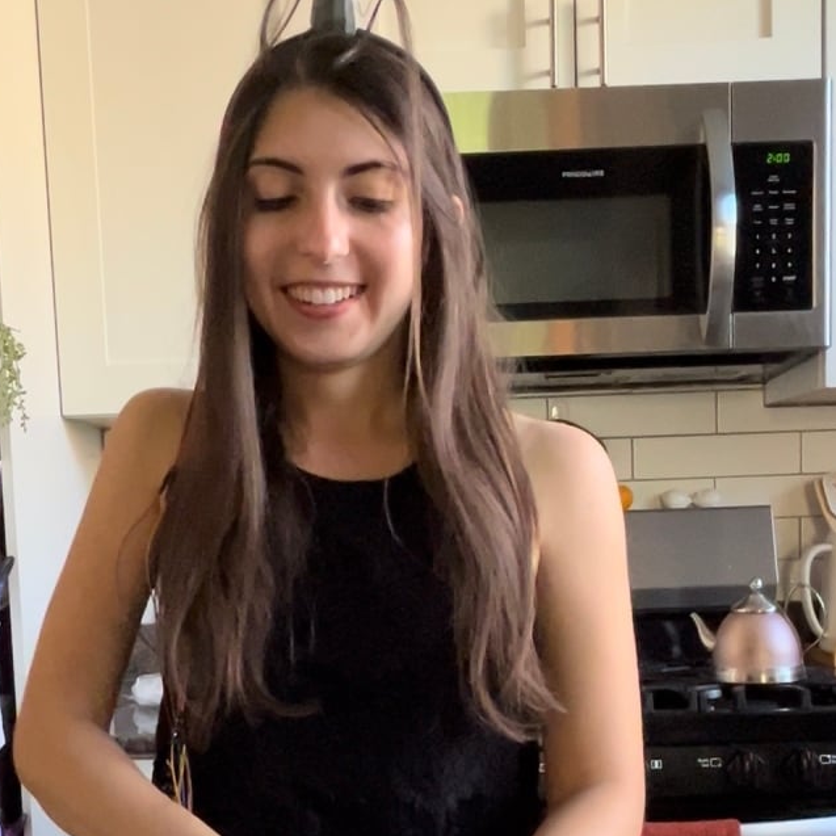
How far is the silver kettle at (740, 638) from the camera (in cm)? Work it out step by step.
Edges: (750, 582), (794, 682)
Physical size ≈ 15.2 cm
Size in the image = √((794 − 750)² + (682 − 582)²) = 109 px
Focal length ≈ 1240 px
Distance = focal length × physical size ÷ size in the image = 1240 × 15.2 ÷ 109 = 172.9 cm
